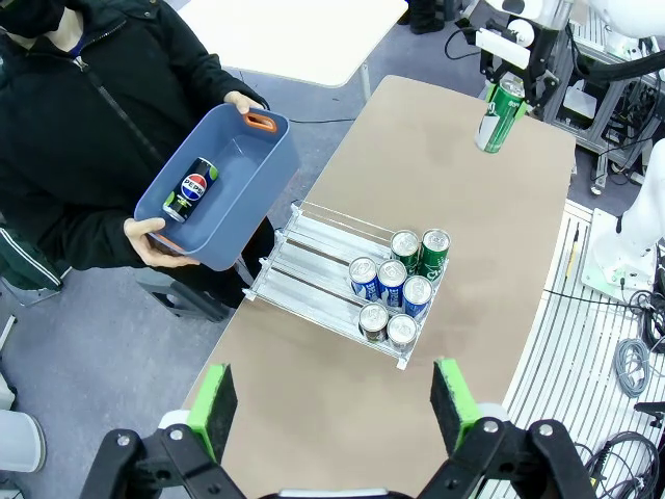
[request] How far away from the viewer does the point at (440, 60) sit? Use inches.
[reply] 89.1 in.
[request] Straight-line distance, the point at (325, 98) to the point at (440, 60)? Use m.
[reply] 0.840 m.
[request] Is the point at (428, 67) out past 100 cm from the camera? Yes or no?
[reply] Yes.
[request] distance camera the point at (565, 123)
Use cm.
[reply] 171.9 cm.
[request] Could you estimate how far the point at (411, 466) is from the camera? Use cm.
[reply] 62.9 cm.
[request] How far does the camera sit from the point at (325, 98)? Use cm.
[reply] 229.6 cm.
